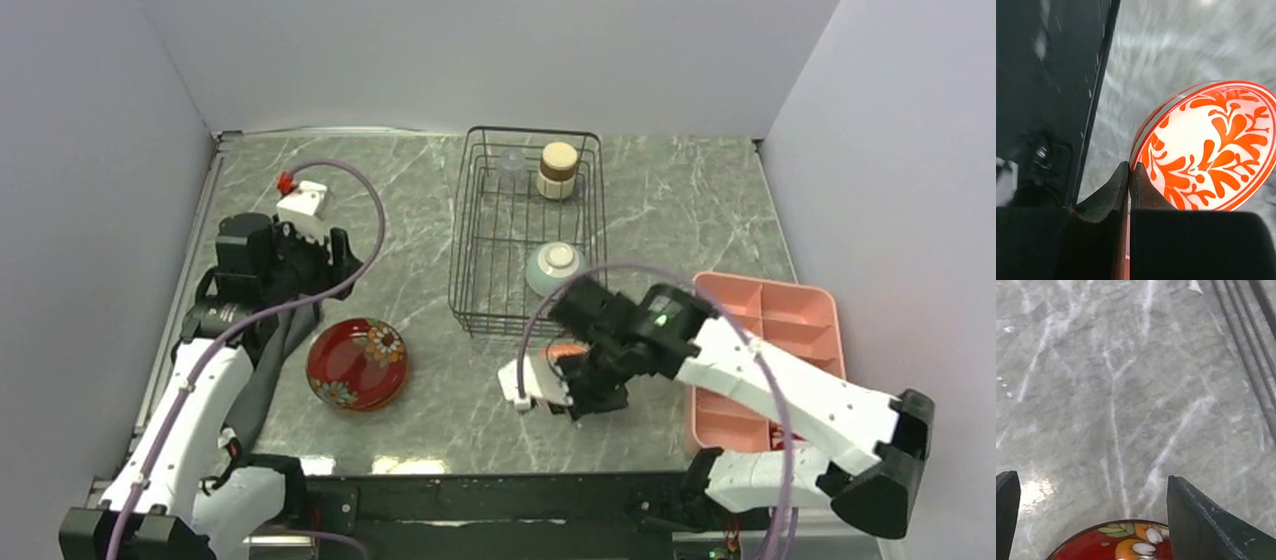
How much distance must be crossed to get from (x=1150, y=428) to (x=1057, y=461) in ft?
0.275

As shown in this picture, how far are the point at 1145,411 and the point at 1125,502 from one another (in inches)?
3.14

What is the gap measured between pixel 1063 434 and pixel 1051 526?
76 mm

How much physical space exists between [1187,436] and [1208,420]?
2.5 centimetres

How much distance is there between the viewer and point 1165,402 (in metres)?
0.366

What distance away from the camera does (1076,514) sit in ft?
1.079

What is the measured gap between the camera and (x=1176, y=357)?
378 millimetres

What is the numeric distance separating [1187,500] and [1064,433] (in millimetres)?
239

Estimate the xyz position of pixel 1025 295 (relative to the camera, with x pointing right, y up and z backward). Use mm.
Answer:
(-100, 112, -369)

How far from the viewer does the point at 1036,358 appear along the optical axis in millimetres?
356

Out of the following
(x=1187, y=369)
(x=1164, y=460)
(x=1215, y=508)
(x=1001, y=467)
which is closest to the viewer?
(x=1215, y=508)

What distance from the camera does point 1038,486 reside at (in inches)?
12.96

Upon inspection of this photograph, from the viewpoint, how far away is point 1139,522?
0.292 meters

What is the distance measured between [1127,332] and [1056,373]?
2.95 inches

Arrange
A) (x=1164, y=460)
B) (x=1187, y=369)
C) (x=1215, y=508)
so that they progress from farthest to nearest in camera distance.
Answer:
(x=1187, y=369) > (x=1164, y=460) > (x=1215, y=508)

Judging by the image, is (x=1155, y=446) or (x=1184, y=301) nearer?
(x=1155, y=446)

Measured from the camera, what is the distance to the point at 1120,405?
35.8cm

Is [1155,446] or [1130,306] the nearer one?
[1155,446]

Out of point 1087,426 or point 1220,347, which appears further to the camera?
point 1220,347

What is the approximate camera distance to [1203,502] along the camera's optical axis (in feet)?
0.378

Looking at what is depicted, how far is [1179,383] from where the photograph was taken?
37.2 centimetres

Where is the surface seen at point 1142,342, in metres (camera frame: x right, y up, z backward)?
(0.005, 0.069, -0.376)

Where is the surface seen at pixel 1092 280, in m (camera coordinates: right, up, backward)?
(-0.040, 0.128, -0.384)
